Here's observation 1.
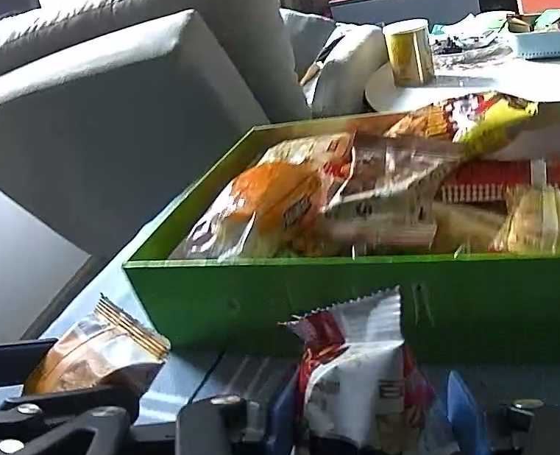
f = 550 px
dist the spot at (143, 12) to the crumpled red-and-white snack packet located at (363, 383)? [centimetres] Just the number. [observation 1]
66.6
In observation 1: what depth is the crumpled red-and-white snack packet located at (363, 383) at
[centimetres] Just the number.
11.1
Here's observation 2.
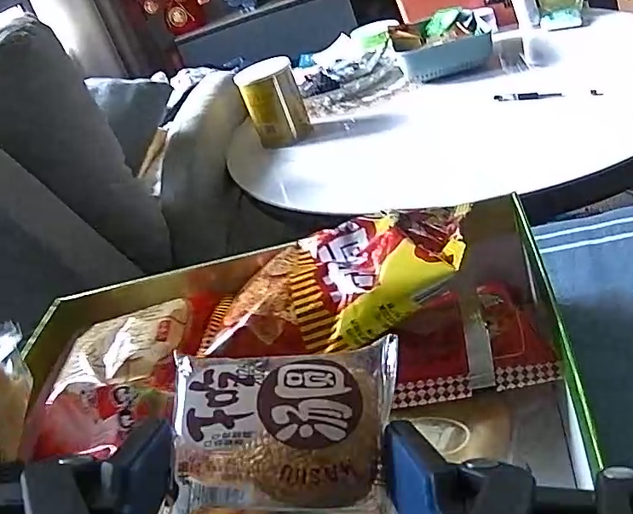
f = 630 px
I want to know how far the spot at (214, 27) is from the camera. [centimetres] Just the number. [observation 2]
224.6
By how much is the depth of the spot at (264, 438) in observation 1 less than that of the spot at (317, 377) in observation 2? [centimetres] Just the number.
4.2
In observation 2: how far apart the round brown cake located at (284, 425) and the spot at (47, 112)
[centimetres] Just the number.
53.0
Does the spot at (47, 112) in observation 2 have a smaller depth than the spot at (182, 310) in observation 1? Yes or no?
No
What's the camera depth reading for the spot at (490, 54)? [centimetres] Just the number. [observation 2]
93.5
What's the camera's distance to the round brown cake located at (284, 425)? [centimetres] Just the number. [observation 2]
13.0
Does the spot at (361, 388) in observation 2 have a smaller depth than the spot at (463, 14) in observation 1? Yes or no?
Yes
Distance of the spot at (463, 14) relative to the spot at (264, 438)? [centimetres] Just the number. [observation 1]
243.0
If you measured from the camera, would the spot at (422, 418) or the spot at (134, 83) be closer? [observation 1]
spot at (422, 418)
